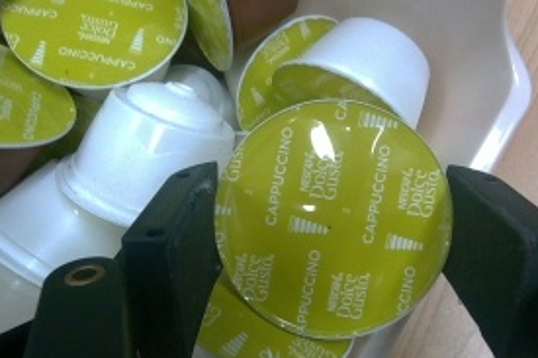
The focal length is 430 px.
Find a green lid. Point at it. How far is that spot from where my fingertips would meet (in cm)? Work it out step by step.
Where the fingertips would meet: at (327, 212), depth ~ 11.4 cm
Green lid: at (333, 222), depth ~ 8.1 cm
Ahead = object depth - fingertip depth = 8.1 - 11.4 = -3.3 cm
Right of the fingertips ~ -0.2 cm
Down from the fingertips ~ 0.0 cm
Distance = sqrt(ahead**2 + right**2 + down**2) = sqrt((-3.3)**2 + (-0.2)**2 + 0.0**2) = 3.3 cm
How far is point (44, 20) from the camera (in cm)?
12.5
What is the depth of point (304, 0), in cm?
14.0
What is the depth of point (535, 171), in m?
0.169
